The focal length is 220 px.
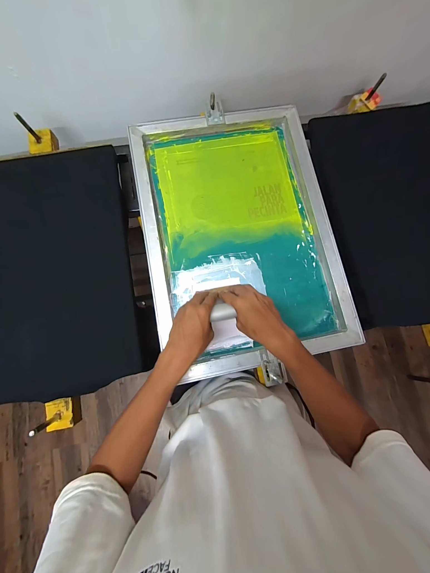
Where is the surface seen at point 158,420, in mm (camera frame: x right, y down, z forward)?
(-85, 201, 326)

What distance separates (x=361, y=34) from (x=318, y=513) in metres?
1.144

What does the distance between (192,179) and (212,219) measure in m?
0.128

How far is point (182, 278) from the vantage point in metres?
0.541

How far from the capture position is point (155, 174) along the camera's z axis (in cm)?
58.7

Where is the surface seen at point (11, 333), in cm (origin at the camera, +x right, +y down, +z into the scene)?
(-47.0, 10.9, 50.5)

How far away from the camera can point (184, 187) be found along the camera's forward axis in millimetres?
584

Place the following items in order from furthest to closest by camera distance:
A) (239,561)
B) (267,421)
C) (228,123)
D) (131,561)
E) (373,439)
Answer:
(228,123), (267,421), (373,439), (131,561), (239,561)

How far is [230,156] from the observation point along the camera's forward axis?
0.602 metres

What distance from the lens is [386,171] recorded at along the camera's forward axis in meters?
0.717

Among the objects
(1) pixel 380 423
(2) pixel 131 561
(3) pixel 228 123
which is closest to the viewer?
(2) pixel 131 561

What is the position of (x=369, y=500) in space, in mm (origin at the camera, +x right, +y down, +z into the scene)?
(163, 225, 230)

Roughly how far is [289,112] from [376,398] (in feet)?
5.238

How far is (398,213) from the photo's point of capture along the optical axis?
0.719m

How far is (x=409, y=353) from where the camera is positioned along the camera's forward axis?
1.392 meters

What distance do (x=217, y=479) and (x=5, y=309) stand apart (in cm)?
57.7

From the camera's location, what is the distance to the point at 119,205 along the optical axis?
0.563 metres

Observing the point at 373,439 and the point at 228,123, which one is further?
the point at 228,123

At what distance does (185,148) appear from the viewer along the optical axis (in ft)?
1.985

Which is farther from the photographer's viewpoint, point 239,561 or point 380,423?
point 380,423

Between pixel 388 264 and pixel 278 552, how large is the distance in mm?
841

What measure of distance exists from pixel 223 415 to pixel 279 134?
0.721 meters

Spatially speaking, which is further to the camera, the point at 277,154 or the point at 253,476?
the point at 277,154
